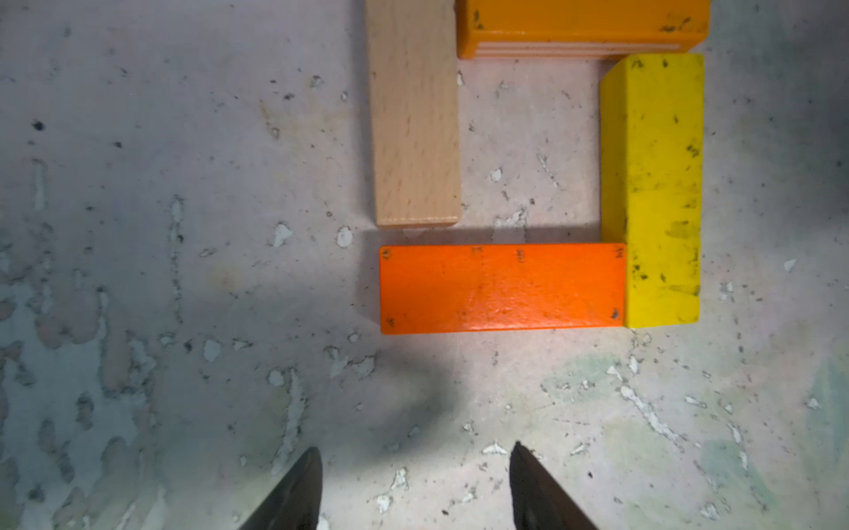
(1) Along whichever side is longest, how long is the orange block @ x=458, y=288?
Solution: approximately 8.9 cm
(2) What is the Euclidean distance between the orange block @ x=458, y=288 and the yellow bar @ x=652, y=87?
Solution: approximately 9.5 cm
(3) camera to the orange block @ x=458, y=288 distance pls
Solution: approximately 10.4 cm
